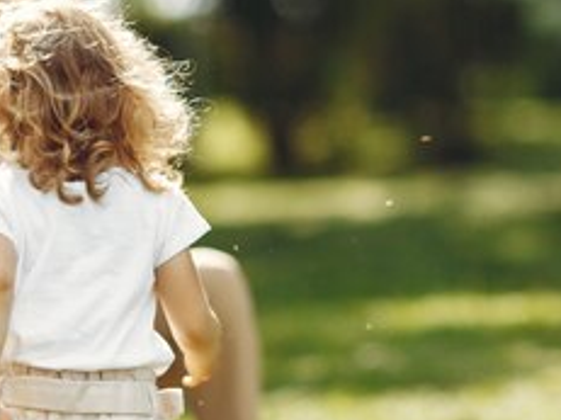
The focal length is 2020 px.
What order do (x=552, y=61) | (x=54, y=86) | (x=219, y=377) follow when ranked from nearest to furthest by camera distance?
(x=54, y=86)
(x=219, y=377)
(x=552, y=61)

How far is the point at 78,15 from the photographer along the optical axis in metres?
4.00

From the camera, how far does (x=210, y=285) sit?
234 inches

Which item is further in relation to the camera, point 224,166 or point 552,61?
point 552,61

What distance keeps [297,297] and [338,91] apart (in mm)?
11007

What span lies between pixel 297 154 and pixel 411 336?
533 inches

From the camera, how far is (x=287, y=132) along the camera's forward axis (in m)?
24.6

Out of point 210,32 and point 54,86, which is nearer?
point 54,86

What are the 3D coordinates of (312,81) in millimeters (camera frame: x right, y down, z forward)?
(378, -1543, 24275)

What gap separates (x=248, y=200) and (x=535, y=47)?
5.44 meters

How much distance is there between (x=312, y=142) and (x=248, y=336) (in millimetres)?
18824

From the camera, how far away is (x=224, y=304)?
19.6ft

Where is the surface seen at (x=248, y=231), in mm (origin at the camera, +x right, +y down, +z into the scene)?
(-284, 197, 18186)

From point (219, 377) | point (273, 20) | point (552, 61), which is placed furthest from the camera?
point (552, 61)

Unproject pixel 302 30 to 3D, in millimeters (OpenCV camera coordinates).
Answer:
(257, -2111, 23803)

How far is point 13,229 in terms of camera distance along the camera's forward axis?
12.6ft

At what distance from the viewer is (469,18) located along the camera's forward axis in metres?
24.0

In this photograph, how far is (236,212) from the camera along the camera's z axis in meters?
20.4

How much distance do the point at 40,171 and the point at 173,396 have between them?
0.54m

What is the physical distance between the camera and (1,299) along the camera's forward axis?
381cm

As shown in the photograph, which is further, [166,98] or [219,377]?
[219,377]

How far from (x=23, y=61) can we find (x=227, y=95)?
20.6 metres

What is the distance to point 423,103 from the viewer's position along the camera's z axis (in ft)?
79.7
